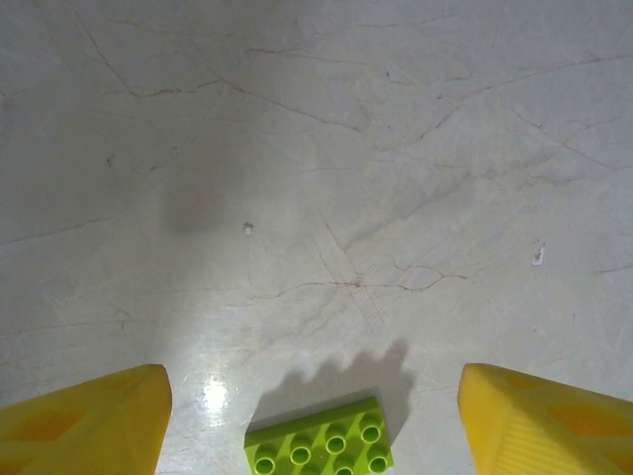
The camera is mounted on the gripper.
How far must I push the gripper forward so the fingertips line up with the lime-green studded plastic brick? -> 1.8 in
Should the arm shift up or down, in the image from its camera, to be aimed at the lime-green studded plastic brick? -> Down
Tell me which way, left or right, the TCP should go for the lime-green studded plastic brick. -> Right
